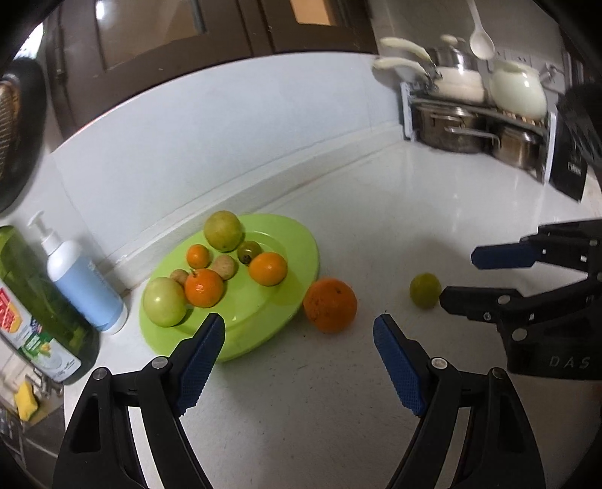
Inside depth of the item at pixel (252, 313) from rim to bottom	0.015 m
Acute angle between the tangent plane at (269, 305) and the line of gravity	72°
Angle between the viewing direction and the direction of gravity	53°
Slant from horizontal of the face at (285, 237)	20°
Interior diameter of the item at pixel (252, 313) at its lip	0.195 m
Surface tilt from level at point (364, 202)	0°
